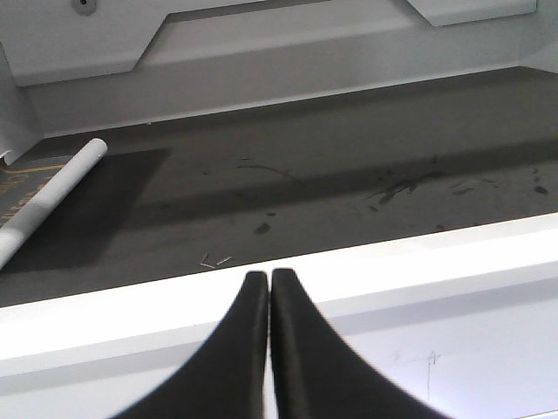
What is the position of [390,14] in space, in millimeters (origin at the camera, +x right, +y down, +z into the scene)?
(285, -415, 1011)

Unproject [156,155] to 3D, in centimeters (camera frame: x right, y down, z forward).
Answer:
(-21.4, -6.7, 81.5)

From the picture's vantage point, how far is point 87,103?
1.029 metres

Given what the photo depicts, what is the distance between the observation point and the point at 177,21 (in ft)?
3.186

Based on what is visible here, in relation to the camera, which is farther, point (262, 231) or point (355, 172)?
point (355, 172)

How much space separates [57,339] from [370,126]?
2.082ft

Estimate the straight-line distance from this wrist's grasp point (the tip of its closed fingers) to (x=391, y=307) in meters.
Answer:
0.286

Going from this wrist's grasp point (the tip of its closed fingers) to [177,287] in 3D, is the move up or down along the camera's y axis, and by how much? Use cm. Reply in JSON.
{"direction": "down", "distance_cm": 5.8}

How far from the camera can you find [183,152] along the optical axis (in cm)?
81.2

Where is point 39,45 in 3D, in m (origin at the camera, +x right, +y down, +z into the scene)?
(-0.505, -0.319, 0.947)

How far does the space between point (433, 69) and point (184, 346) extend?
3.180 ft

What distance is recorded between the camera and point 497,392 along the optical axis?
1.440ft

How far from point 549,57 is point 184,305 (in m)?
1.056

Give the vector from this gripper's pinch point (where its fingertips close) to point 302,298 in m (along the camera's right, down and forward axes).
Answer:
(0.007, -0.006, -0.024)

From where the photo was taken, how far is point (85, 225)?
1.882ft

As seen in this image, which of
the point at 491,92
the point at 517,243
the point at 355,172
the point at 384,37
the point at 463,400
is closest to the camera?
the point at 517,243

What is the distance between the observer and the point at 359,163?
65.0 centimetres

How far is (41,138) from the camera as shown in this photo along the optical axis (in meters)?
1.038

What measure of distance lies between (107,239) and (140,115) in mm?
588

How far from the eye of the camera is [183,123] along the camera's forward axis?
3.323 feet

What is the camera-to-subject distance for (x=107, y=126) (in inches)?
41.51

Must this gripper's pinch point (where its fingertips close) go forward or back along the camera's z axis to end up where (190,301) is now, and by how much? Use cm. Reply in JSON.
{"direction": "forward", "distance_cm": 25.1}

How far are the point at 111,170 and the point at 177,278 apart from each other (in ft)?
1.421

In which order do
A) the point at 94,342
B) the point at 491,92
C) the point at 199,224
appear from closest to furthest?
the point at 94,342, the point at 199,224, the point at 491,92

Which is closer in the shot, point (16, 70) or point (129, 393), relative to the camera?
point (129, 393)

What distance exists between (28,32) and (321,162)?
0.723 meters

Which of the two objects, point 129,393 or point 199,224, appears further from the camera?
point 199,224
